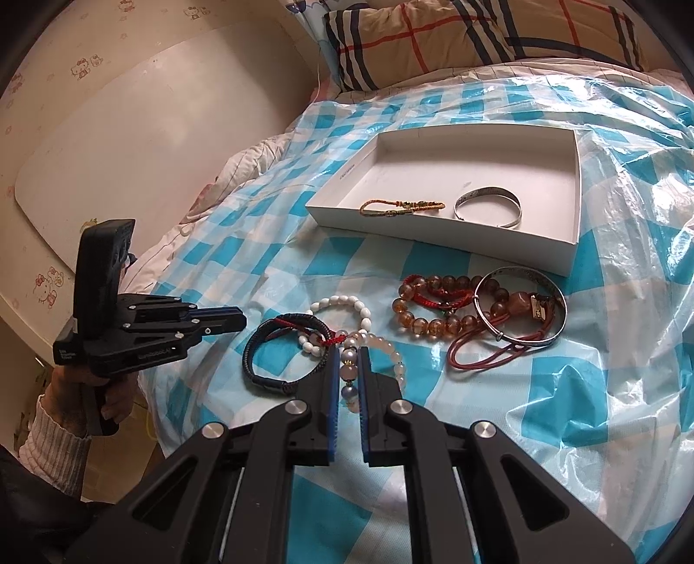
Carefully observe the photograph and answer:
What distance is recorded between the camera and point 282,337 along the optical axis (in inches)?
8.76

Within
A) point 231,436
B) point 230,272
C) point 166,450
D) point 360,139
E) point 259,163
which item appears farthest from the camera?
point 259,163

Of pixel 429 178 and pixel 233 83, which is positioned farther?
pixel 233 83

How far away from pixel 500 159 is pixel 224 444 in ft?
1.134

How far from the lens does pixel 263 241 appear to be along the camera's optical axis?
384 mm

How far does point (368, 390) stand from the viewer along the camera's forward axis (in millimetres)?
90

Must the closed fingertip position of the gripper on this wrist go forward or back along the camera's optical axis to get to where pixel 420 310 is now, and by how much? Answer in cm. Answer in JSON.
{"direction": "forward", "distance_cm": 6.3}

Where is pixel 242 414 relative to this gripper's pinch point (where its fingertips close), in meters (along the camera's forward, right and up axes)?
(0.030, -0.074, -0.048)

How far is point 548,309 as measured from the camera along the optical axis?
13.9 cm

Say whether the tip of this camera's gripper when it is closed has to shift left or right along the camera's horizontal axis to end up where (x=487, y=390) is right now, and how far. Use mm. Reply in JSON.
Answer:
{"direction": "right", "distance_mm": 75}

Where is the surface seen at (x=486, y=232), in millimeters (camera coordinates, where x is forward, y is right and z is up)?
(172, 100, 42)

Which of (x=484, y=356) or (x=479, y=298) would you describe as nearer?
(x=484, y=356)

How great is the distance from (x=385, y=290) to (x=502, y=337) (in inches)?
4.09

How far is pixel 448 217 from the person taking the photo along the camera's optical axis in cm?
23.7

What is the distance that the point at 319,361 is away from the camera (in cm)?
19.6

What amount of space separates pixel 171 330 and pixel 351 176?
30.1 cm

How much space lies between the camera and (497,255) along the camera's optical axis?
0.598 feet

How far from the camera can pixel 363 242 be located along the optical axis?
0.899 feet

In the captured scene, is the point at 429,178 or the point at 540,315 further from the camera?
the point at 429,178

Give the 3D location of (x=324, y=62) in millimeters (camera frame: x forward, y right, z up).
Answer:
(794, -101, 938)

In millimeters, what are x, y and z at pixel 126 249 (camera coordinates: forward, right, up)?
(173, -195, 37)

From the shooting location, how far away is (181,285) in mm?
393

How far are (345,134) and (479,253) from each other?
53.3 cm

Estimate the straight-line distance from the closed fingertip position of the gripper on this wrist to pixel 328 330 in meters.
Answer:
0.079

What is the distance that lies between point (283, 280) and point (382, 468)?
221 millimetres

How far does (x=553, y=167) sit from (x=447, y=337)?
0.745 ft

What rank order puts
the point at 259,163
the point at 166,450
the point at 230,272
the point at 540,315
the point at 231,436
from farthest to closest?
the point at 259,163 > the point at 230,272 > the point at 166,450 > the point at 540,315 > the point at 231,436
